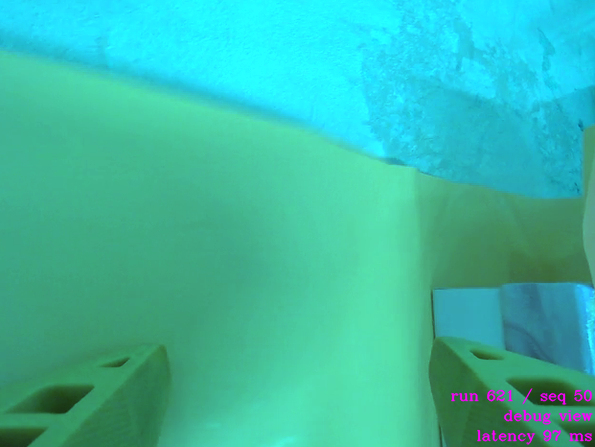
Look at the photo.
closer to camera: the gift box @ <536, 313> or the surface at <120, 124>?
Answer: the surface at <120, 124>
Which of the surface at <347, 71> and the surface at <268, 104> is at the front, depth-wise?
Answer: the surface at <268, 104>
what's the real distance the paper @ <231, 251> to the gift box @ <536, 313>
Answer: approx. 0.129 metres
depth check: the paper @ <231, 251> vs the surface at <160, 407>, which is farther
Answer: the paper @ <231, 251>
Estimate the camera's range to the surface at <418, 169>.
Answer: approx. 0.208 metres
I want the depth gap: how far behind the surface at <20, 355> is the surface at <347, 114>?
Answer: approx. 0.083 metres
